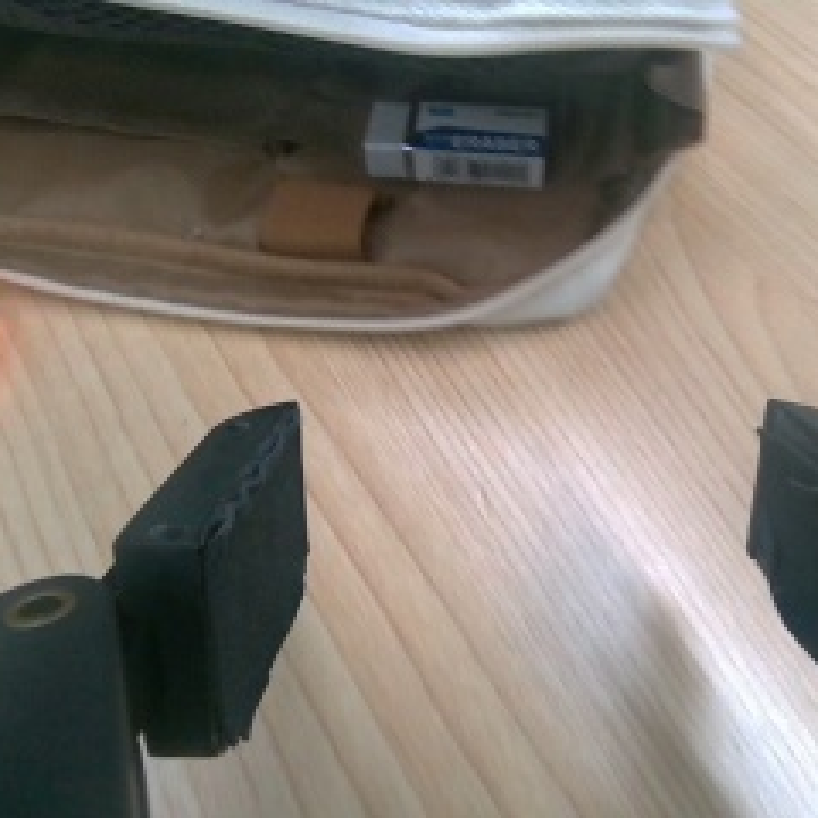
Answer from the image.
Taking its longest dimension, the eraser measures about 4cm.
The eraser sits 17cm from the camera.
